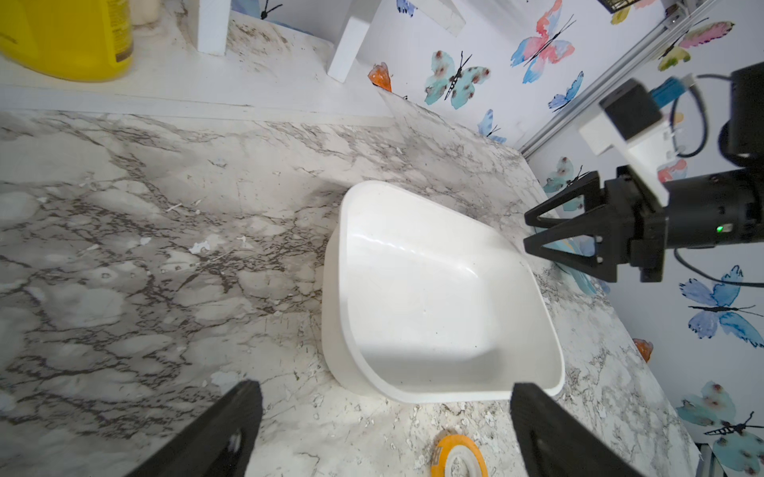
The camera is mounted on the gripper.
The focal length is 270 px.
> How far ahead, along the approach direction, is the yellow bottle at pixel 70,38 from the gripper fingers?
0.132 meters forward.
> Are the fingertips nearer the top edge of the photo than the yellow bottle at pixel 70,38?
No.
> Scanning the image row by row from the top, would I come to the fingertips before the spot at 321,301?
No.
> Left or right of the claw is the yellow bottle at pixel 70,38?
Left!
